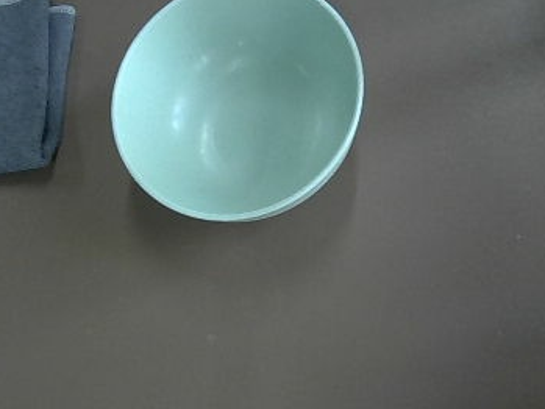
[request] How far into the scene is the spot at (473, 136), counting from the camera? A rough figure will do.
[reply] That's 0.39 m.
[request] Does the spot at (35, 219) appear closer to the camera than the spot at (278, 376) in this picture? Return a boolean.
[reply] False
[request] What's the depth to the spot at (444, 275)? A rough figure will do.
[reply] The depth is 0.38 m.
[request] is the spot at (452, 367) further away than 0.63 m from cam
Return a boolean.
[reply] False
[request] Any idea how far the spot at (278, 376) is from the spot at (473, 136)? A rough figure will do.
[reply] About 0.17 m apart.
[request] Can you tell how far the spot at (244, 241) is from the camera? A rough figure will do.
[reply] Somewhere near 0.41 m.
